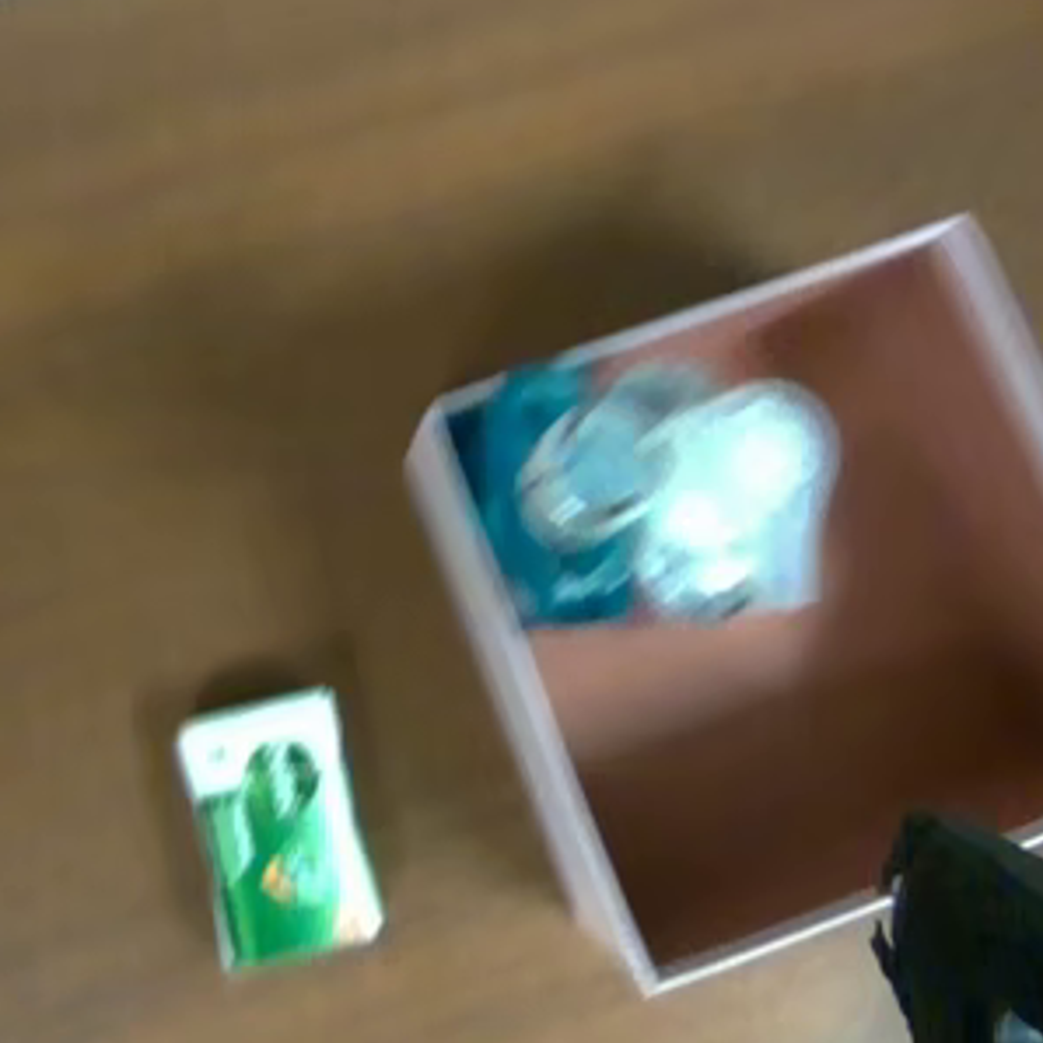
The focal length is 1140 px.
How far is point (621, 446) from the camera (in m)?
0.323
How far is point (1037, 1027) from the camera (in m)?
0.077
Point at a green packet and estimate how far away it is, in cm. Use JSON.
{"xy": [264, 757], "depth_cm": 40.9}
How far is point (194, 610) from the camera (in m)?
0.445
